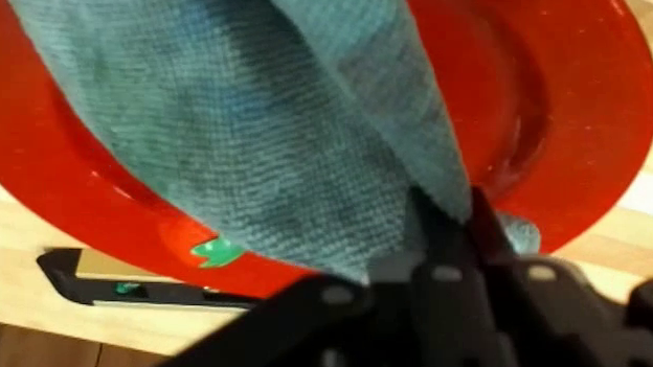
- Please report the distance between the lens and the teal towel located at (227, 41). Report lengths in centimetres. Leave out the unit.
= 17.3
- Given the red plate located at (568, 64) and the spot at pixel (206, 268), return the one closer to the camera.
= red plate located at (568, 64)
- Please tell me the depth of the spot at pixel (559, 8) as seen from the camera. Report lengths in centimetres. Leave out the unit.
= 23.6
